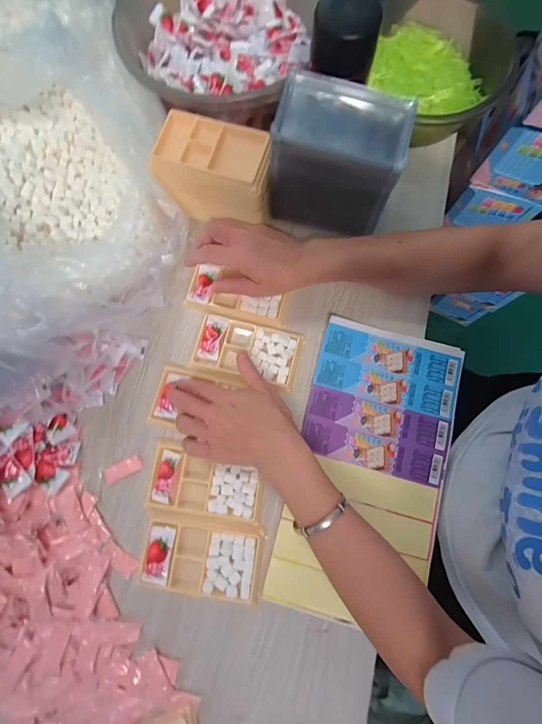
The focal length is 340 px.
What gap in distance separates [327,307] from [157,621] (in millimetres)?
416

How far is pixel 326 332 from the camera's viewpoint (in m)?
0.43

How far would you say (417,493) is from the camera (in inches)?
15.37

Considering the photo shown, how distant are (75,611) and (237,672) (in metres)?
0.19

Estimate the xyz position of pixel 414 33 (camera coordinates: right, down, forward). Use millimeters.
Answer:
(211, -484, 495)

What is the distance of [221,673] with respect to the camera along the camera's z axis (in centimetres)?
35.4

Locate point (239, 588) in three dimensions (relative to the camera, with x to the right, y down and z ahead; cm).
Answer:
(-3.4, 24.5, 36.5)

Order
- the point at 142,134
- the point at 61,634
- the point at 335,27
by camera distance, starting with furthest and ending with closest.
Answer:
the point at 142,134 > the point at 61,634 > the point at 335,27

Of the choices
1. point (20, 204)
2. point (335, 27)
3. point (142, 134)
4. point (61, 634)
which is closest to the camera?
point (335, 27)

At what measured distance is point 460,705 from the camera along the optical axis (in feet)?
0.73

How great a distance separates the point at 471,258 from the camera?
0.34 meters

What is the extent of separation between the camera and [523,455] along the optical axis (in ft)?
0.85

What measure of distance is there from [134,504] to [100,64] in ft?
1.91

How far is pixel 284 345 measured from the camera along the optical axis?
1.396ft

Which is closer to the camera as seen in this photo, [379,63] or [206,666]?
[206,666]

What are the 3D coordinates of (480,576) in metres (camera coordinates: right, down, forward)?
(0.215, 0.220, 0.345)

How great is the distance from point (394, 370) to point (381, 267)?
0.426 feet

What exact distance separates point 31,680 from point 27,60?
0.66 metres

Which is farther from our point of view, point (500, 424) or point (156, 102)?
point (156, 102)

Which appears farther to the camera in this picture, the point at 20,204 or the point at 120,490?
the point at 20,204

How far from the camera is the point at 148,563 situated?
372 mm

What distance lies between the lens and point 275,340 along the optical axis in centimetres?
42.6

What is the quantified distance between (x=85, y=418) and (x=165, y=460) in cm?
12.2
